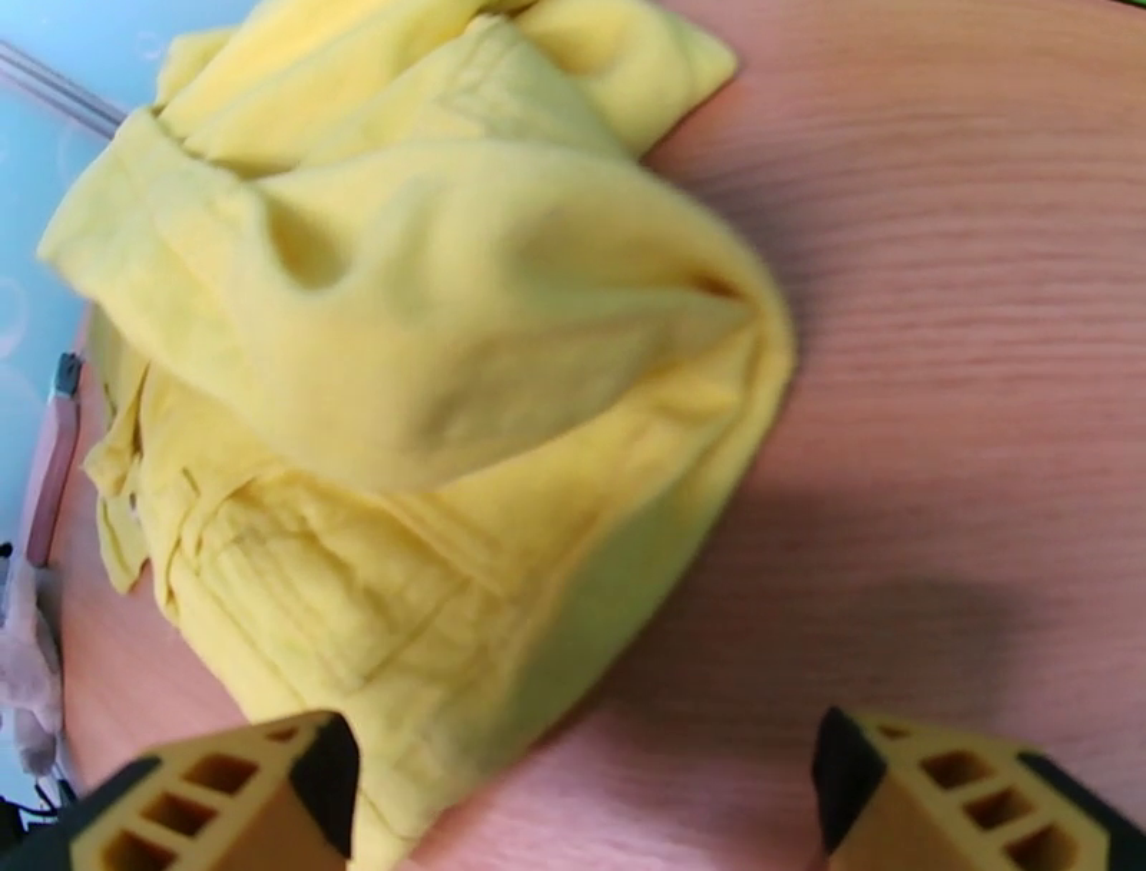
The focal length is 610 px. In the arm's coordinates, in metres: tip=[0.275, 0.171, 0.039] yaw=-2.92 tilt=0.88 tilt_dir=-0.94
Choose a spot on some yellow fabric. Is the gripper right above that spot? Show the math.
Yellow fabric: pixel (447, 378)
Where the gripper would land: (665, 724)
Offset right in the picture ≈ -0.006 m
Offset up in the picture ≈ 0.053 m
Picture right, in the arm's axes = (cos(yaw), sin(yaw)) = (cos(-2.92), sin(-2.92)) = (-0.976, -0.220)
Picture up, in the arm's axes = (-sin(yaw), cos(yaw)) = (0.220, -0.976)
Move = offset right × picture right + offset up × picture up = -0.006 × (-0.976, -0.220) + 0.053 × (0.220, -0.976) = (0.018, -0.050) m
Target = tip + move = (0.275, 0.171) + (0.018, -0.050) = (0.293, 0.121) m
Distance to move = √(0.018² + (-0.050)²) = 0.053 m
Lined up (within 0.02 m)? 0.053 ≥ 0.02, so no
